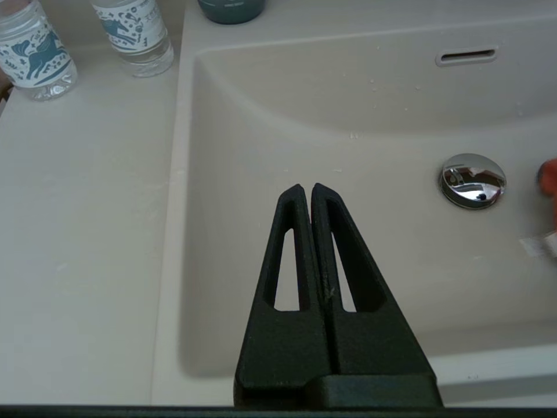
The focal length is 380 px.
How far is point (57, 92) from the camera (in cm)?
44.1
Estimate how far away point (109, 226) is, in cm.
34.7
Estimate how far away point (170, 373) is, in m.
0.21
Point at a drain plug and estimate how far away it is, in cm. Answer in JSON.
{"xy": [472, 179], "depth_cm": 41.0}
